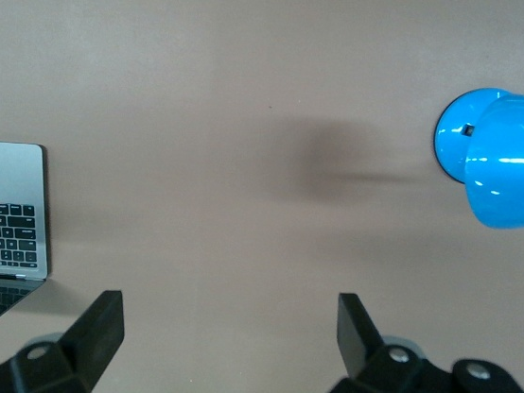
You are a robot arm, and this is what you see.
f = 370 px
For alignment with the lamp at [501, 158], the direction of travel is right.
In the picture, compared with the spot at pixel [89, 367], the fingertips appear higher.
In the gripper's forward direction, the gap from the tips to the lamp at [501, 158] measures 13 centimeters.
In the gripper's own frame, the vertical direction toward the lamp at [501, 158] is up.
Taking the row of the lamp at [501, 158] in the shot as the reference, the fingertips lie below it.
